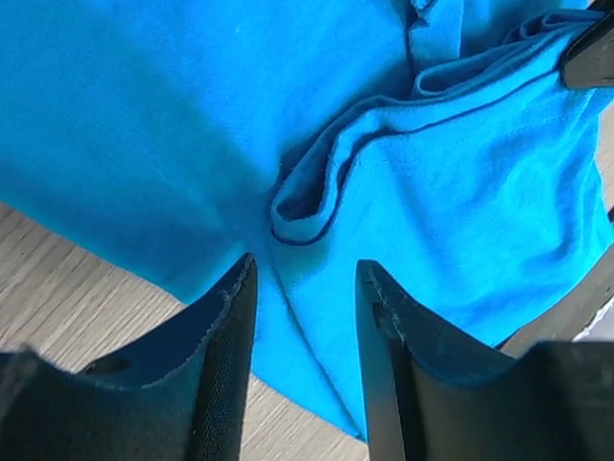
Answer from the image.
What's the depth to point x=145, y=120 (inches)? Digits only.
4.8
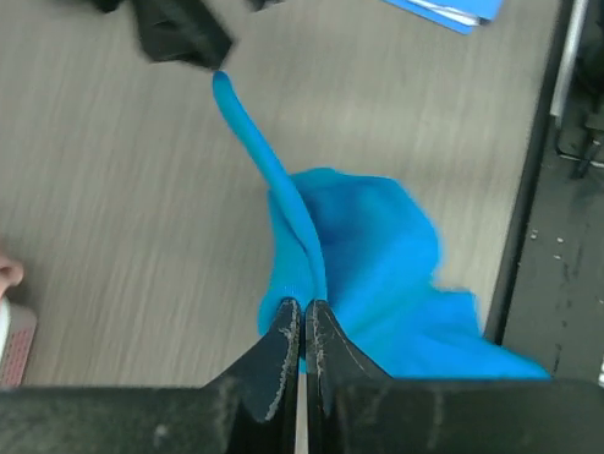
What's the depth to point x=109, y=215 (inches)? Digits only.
22.6
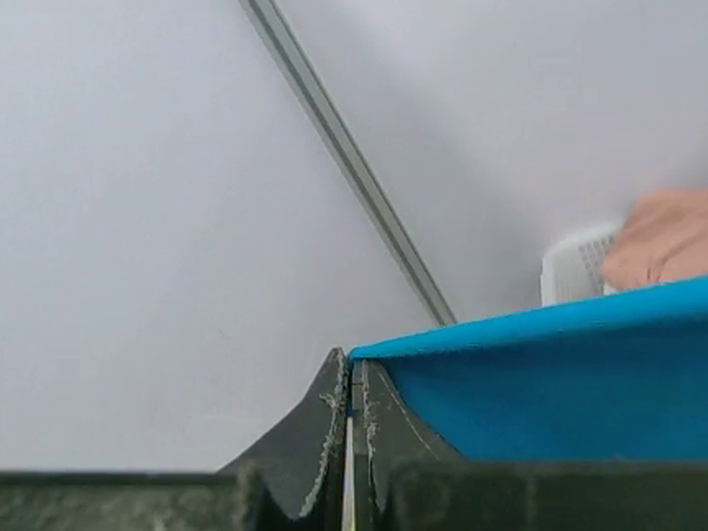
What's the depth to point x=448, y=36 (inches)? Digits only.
30.0
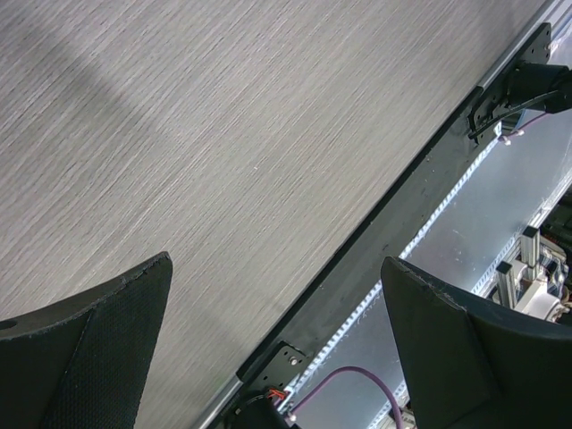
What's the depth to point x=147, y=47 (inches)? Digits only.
9.3
